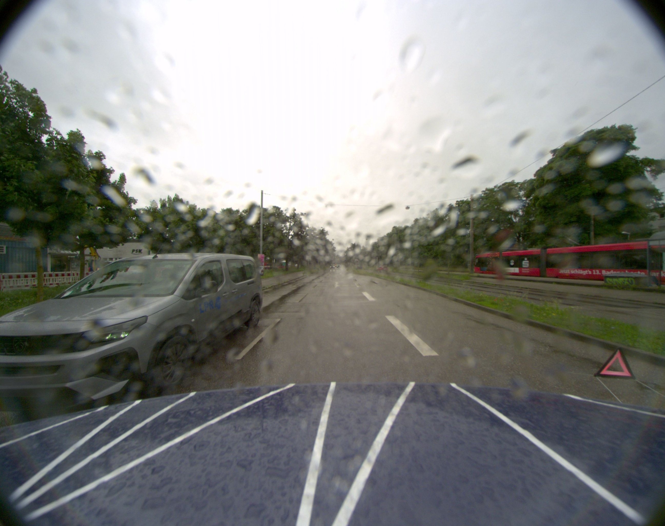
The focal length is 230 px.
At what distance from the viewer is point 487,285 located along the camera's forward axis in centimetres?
2023

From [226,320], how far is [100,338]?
197cm

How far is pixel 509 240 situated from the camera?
42.6 m

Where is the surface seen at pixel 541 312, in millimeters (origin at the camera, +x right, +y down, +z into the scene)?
(5945, 1349, 6695)

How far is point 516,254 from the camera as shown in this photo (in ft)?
94.9

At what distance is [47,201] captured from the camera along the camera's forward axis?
708cm

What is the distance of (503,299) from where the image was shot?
8.07 metres

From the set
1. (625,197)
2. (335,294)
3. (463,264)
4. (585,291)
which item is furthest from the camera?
(463,264)

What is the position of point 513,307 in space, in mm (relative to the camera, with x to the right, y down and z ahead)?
(5543, 1299, 7216)

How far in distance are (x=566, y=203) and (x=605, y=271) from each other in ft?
54.1

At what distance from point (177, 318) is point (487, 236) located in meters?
62.5

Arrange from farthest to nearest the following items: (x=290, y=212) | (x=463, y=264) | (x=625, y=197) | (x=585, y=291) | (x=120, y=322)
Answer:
(x=463, y=264) → (x=290, y=212) → (x=625, y=197) → (x=585, y=291) → (x=120, y=322)

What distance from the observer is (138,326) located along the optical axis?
2.61 metres

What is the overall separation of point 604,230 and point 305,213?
144 ft

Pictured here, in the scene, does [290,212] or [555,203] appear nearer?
[555,203]

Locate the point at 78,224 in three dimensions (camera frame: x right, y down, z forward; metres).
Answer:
(-8.22, -1.34, 7.53)

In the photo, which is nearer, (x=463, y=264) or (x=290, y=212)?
(x=290, y=212)

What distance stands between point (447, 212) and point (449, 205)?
22.4 ft

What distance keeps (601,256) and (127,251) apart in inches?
2536

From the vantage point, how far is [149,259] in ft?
140

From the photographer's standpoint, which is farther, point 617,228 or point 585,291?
point 617,228

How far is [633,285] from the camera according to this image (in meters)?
13.1

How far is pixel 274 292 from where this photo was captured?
48.3ft
